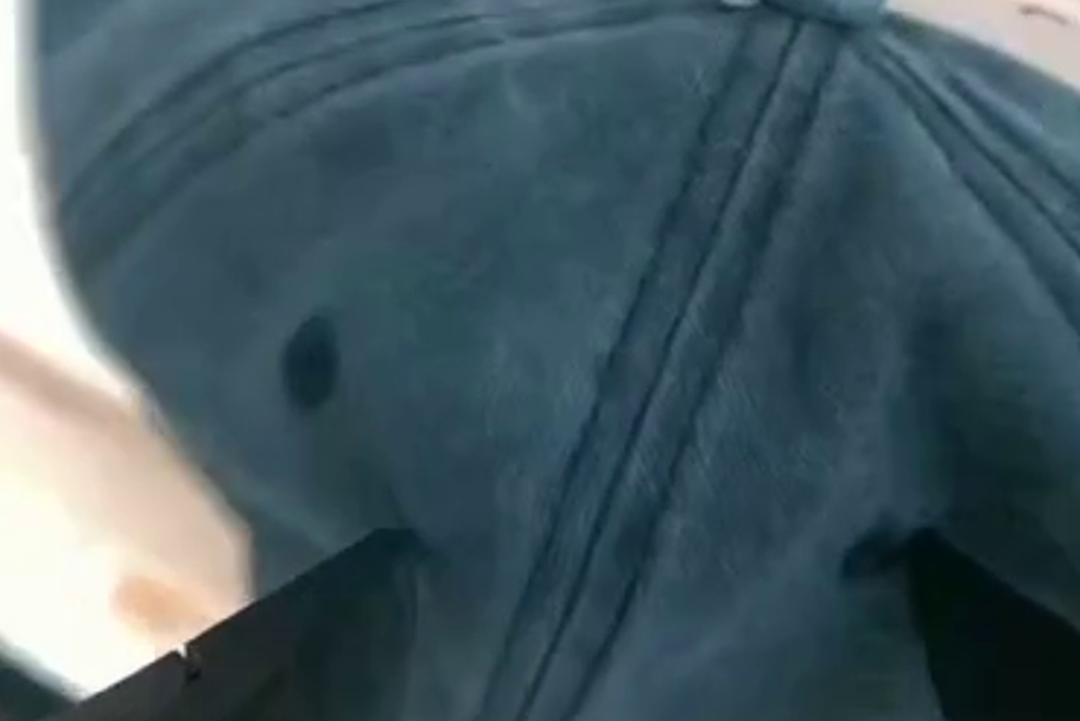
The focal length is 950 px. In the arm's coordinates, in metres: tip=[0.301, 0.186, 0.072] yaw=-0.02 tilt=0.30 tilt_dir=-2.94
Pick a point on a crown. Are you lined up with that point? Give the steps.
Crown: at (751, 340)
Going straight down, the gripper lands at: (682, 561)
Gap right in the image ≈ 0.005 m
Gap up in the image ≈ 0.027 m
Image right, in the arm's axes = (cos(yaw), sin(yaw)) = (cos(-0.02), sin(-0.02)) = (1.000, -0.020)
Image up, in the arm's axes = (-sin(yaw), cos(yaw)) = (0.020, 1.000)
Move = gap right × image right + gap up × image up = 0.005 × (1.000, -0.020) + 0.027 × (0.020, 1.000) = (0.006, 0.027) m
Goal = tip + move = (0.301, 0.186) + (0.006, 0.027) = (0.307, 0.213) m
Distance to move = √(0.006² + 0.027²) = 0.028 m
Lined up (within 0.02 m)? 0.028 ≥ 0.02, so no
